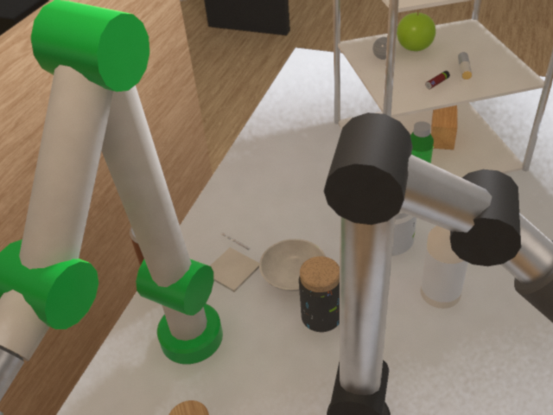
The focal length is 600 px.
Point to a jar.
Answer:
[320,294]

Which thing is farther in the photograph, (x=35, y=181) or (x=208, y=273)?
(x=208, y=273)

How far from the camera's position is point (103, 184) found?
138.4cm

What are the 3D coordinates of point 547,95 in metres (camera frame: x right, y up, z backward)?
(0.461, 0.190, -1.001)

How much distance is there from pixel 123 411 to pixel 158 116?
908 mm

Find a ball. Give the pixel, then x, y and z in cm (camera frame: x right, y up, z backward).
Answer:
(380, 47), at (18.5, 28.3, -106.1)

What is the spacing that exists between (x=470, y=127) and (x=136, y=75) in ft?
2.753

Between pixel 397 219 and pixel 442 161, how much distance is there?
0.278 meters

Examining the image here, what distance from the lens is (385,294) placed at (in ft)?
1.848

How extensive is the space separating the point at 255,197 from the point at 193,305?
36.5cm

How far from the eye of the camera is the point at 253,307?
929 mm

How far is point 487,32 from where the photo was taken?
1.138 m

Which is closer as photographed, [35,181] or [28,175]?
[35,181]

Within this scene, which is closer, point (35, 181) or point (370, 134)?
point (370, 134)

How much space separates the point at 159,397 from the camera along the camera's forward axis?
2.719 ft

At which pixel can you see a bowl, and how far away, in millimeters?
(287, 262), 986 millimeters

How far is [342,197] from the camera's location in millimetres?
462

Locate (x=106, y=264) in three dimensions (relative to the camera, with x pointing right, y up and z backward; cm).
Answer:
(-40.4, -13.7, -145.7)

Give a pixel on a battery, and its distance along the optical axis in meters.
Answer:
(437, 79), 1.003 meters

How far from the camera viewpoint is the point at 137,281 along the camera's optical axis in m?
0.789

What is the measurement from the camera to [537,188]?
3.531ft
